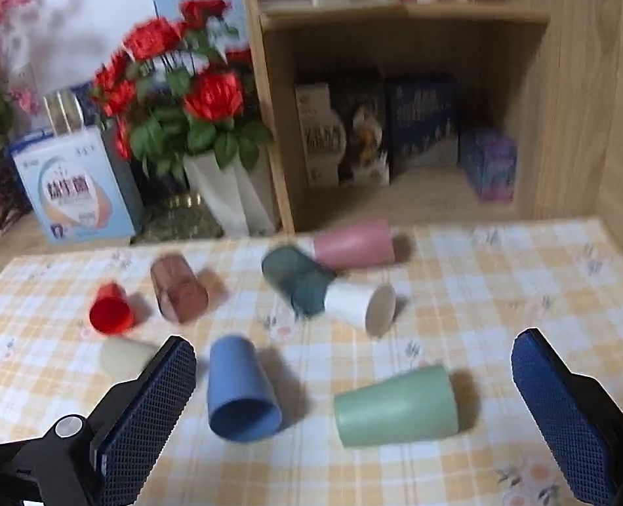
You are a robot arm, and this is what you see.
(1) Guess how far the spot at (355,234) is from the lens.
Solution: 56 cm.
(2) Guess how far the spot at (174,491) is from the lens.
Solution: 34 cm.
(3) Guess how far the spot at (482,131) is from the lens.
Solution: 74 cm.
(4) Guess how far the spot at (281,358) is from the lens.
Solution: 48 cm.
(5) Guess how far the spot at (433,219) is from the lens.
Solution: 71 cm.
